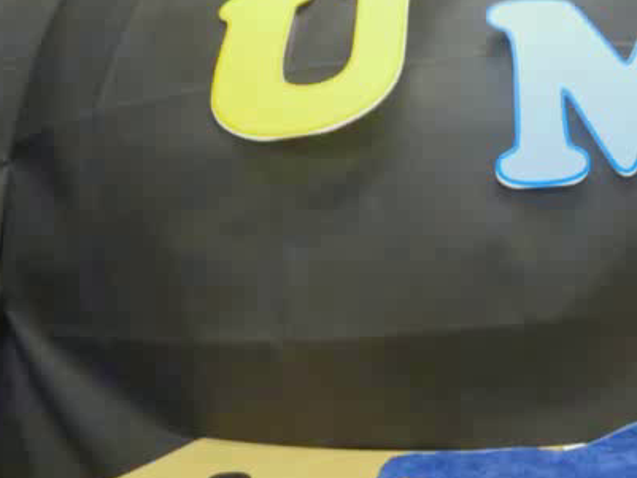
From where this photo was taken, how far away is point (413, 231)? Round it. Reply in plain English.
Around 67 cm.

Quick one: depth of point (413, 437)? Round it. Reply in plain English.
Looks like 65 cm.

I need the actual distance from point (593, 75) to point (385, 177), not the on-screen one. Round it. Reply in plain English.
34 cm or so.

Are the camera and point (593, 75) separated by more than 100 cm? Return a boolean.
False

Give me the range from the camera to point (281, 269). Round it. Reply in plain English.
It's 72 cm away.

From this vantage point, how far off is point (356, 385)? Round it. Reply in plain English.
It's 68 cm away.

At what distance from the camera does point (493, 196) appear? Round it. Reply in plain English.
About 63 cm.

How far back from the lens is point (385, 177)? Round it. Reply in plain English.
69 cm, roughly.

